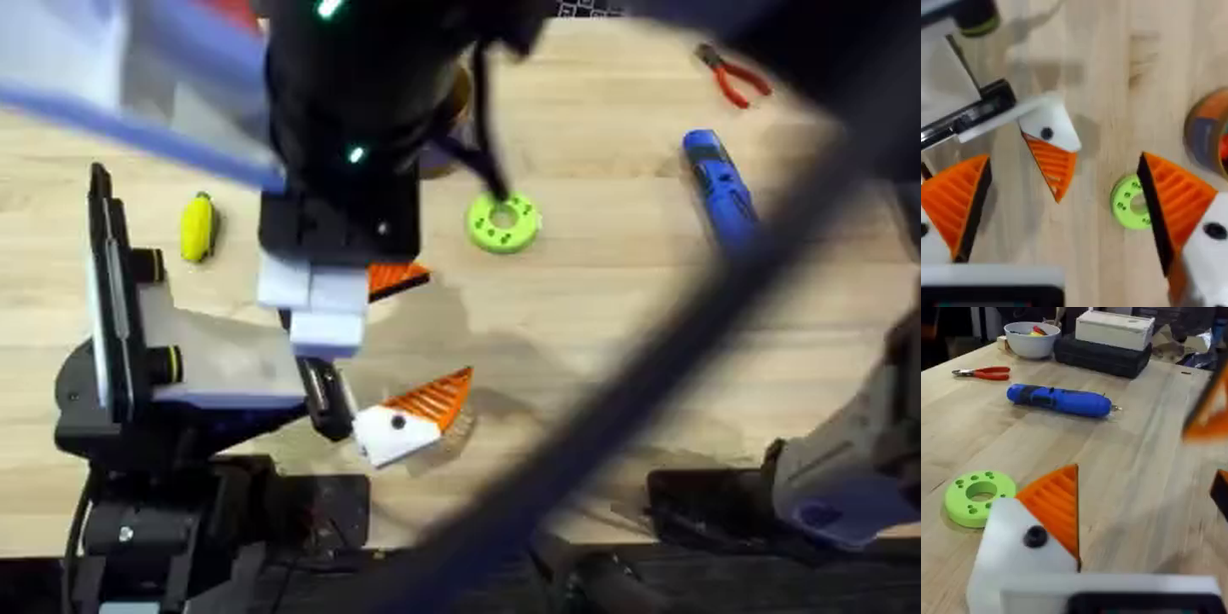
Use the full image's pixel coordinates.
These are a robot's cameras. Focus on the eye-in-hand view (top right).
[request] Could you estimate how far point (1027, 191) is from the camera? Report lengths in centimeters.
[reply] ~46.4 centimeters
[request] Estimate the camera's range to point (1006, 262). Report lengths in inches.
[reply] ~19.2 inches
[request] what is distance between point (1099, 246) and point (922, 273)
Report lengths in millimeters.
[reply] ~427 millimeters
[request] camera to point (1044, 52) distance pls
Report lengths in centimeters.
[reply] ~41.1 centimeters
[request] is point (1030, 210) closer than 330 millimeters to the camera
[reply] no
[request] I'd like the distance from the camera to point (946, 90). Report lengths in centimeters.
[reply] ~18.7 centimeters
